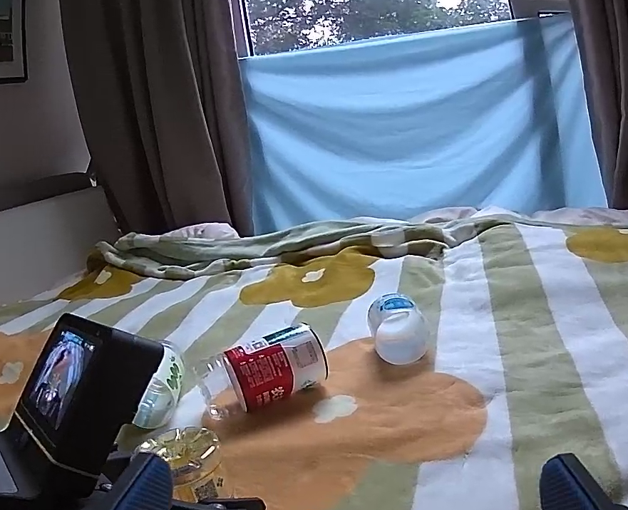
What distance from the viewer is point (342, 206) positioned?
1.316m

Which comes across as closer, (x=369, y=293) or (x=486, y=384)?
(x=486, y=384)

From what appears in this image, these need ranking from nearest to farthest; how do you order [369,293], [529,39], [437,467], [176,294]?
[437,467], [369,293], [176,294], [529,39]

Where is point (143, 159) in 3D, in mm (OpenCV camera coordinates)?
(-539, -316, 1299)

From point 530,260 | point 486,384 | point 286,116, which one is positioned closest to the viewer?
point 486,384

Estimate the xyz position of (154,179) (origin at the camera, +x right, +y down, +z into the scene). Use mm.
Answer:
(-487, -244, 1269)

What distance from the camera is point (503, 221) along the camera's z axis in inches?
29.16

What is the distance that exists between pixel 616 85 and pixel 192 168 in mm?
1153

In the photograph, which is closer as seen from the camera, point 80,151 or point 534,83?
point 534,83

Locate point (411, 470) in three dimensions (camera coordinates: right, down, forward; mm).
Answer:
(66, 146, 267)

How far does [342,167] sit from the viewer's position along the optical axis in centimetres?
129.0

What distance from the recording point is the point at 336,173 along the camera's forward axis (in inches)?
51.19

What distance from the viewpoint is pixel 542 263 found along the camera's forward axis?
21.32 inches

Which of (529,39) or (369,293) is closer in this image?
(369,293)

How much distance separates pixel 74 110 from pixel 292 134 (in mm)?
783

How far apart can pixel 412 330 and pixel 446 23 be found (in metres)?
1.114

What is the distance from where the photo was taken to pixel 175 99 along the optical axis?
3.794ft

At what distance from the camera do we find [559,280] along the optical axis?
48.8cm

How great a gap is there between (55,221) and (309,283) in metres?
0.837

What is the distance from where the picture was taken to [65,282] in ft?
3.236

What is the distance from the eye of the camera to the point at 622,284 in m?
0.432

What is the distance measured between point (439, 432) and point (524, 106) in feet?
3.611

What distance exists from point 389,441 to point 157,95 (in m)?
1.176
